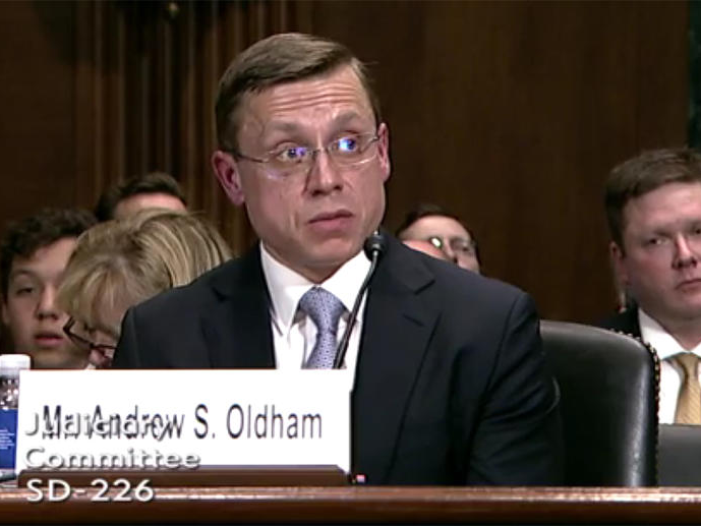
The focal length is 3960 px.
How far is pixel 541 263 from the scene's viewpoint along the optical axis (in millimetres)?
12021

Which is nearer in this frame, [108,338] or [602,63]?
[108,338]

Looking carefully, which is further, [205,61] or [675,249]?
[205,61]

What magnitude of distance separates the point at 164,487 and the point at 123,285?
288 cm

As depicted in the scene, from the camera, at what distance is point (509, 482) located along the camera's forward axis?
5663mm

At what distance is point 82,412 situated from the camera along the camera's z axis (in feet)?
14.6

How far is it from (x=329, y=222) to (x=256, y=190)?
7.9 inches

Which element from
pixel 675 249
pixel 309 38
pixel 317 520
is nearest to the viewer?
pixel 317 520

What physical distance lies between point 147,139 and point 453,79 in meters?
0.96

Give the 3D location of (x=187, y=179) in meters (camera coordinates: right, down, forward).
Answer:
(-0.48, -0.25, 11.70)

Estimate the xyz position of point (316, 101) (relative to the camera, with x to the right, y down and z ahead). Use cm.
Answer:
(-5, -25, 602)

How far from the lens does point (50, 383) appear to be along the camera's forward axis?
4482 mm

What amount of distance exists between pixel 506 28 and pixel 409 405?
6.37 m

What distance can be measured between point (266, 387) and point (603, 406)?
5.41 ft

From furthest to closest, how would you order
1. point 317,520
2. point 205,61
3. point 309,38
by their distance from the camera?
point 205,61
point 309,38
point 317,520

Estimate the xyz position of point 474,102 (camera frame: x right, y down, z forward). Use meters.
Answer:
(0.38, -0.49, 12.08)

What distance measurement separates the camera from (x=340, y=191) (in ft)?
19.6

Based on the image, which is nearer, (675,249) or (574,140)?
(675,249)

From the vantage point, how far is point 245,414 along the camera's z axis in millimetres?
4344

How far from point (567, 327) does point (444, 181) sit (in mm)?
5901

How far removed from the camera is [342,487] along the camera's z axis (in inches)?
158

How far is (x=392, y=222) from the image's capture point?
1200cm

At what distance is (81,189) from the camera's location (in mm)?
12073
